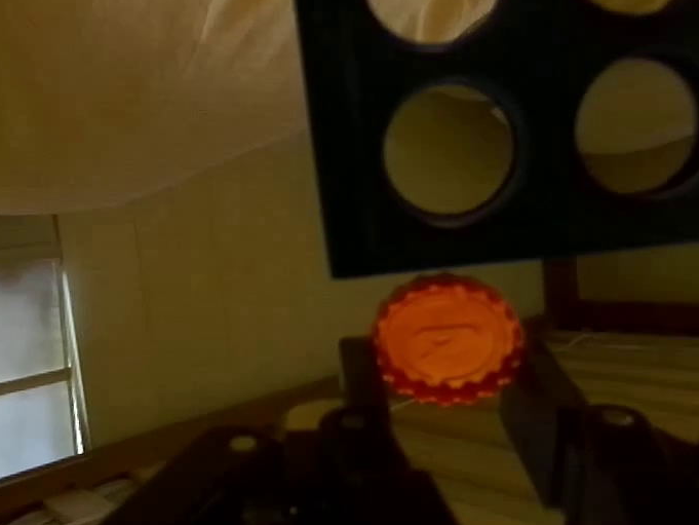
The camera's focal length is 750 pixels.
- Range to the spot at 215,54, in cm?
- Maybe 43.0 cm.
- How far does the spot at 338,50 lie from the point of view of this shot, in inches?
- The camera is 5.4 in from the spot at 338,50.
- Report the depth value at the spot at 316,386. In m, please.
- Close to 1.608 m.
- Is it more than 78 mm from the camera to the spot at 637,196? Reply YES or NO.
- YES
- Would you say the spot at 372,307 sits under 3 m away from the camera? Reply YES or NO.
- YES
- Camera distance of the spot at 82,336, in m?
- That's 1.294 m.
